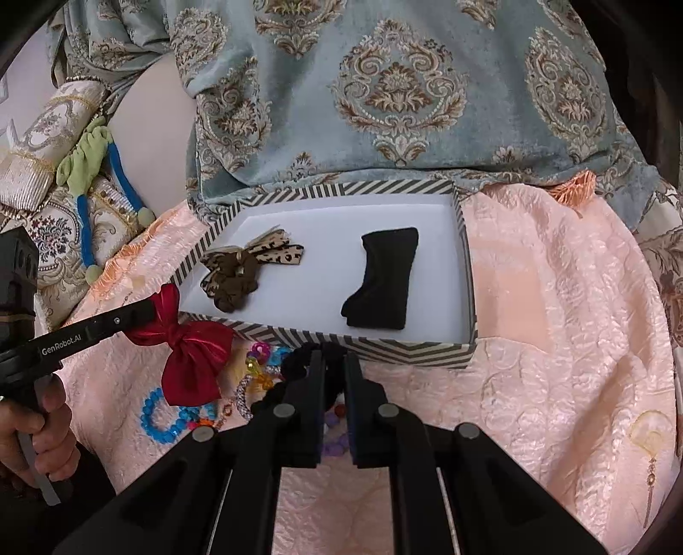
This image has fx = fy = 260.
Which is the closer of the two, the black scrunchie located at (298, 363) or the small coloured beads located at (256, 363)? Reply in plain English.
The black scrunchie, by the look of it.
depth of pixel (449, 149)
Reply in plain English.
Its depth is about 31.4 centimetres.
Which of pixel (501, 428) and pixel (351, 123) is the camera farther from? Reply in plain English.
That's pixel (351, 123).
Is pixel (404, 113) further back in the scene than pixel (212, 144)? (Y/N)
N
What depth does the camera see pixel (325, 153) at? Reply in plain English.
Its depth is about 38.4 centimetres.
i need the depth for pixel (497, 400)
Reply in plain English.
Roughly 13.9 centimetres.
